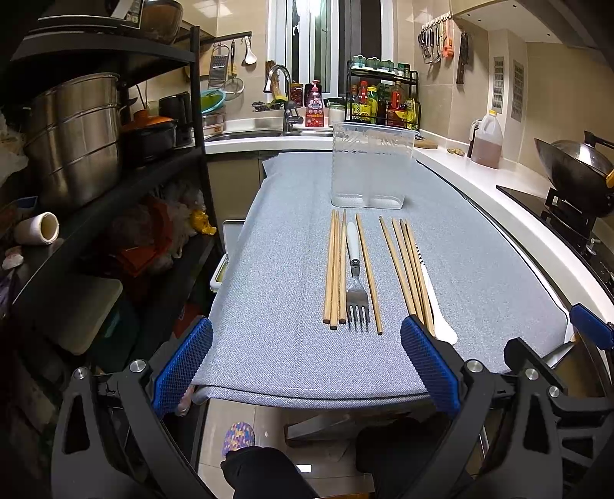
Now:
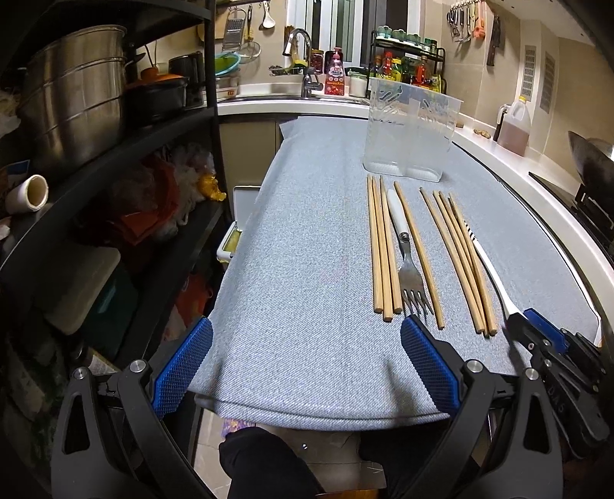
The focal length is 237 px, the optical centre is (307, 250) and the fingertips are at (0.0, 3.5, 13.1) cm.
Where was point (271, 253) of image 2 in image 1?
[247, 282]
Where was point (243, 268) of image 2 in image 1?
[226, 294]
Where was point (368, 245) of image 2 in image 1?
[324, 272]
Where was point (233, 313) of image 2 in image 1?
[219, 326]
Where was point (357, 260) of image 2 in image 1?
[314, 284]
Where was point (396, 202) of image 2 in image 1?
[354, 233]
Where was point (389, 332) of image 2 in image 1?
[334, 337]
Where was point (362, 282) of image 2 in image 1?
[315, 301]
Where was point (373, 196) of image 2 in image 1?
[334, 229]
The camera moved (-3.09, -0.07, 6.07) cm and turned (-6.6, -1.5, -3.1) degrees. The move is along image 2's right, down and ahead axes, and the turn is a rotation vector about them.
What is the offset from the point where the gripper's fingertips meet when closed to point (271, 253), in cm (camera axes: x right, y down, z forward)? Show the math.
In image 1: (247, 282)
Lens distortion: too large to triangulate
Estimated depth ≈ 20.4 cm
Right of the camera = (x - centre x) * depth / focal length = (271 - 307) * 20.4 / 237 = -3.1 cm
Down from the camera = (y - centre y) * depth / focal length = (253 - 250) * 20.4 / 237 = 0.3 cm
From the fingertips = (right, down, depth) - fingertips = (-3.1, 0.3, 20.4) - (0.0, 3.5, 13.1) = (-3.1, -3.2, 7.3) cm
Would closing now pinch that exact spot? no
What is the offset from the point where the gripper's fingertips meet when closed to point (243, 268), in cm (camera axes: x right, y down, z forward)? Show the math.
In image 1: (226, 294)
Lens distortion: too large to triangulate
Estimated depth ≈ 19.4 cm
Right of the camera ≈ -5.4 cm
Down from the camera ≈ 1.5 cm
From the fingertips = (right, down, depth) - fingertips = (-5.4, 1.5, 19.4) - (0.0, 3.5, 13.1) = (-5.4, -2.0, 6.3) cm
Would closing now pinch that exact spot? no
